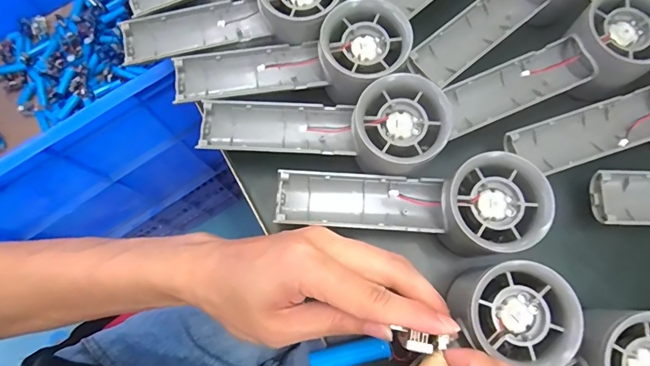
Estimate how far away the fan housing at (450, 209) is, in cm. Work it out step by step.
Edges: (275, 220), (555, 197)
Physical size ≈ 17.7 cm
Size in pixels = √((555 - 275)² + (220 - 197)²) = 281 px
Focal length ≈ 410 px
Depth = focal length × physical size / size in pixels = 410 × 17.7 / 281 = 25.8 cm
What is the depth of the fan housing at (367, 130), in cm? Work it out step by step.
Edges: (201, 123), (453, 123)
Physical size ≈ 15.9 cm
Size in pixels = 453 - 201 = 252 px
Depth = focal length × physical size / size in pixels = 410 × 15.9 / 252 = 25.9 cm
